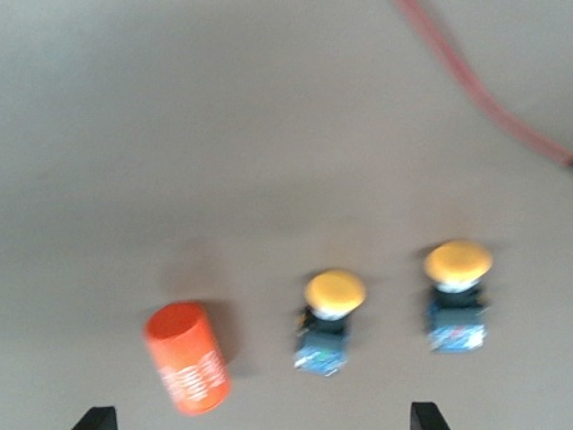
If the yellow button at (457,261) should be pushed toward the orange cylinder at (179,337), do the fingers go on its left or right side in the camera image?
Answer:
Right
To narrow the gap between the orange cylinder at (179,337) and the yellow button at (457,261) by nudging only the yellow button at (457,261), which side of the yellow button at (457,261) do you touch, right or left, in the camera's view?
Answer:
Right
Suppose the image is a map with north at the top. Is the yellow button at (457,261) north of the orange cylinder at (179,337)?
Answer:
Yes
